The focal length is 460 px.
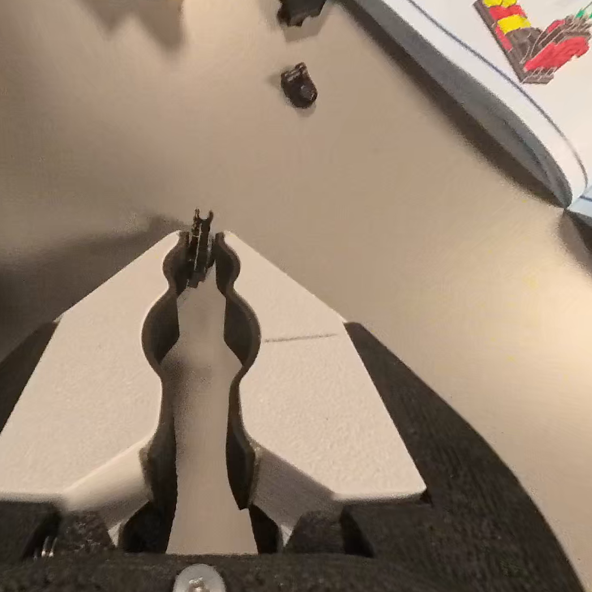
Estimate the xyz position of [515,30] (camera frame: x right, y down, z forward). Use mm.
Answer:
(67, -85, 160)

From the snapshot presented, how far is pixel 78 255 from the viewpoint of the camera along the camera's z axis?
0.472 ft

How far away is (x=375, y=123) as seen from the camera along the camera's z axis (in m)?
0.164

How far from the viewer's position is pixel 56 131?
142 mm

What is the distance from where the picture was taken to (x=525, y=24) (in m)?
0.161

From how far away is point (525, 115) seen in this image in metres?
0.158

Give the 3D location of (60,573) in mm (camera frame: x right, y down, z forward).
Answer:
(-27, 32, 49)

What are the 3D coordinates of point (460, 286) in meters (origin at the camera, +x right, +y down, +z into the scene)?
(0.053, -0.004, 0.170)

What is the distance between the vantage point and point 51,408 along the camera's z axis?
0.071 meters

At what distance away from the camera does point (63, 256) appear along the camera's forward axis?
0.468ft

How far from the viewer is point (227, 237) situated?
0.126 metres

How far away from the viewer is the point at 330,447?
7.4cm
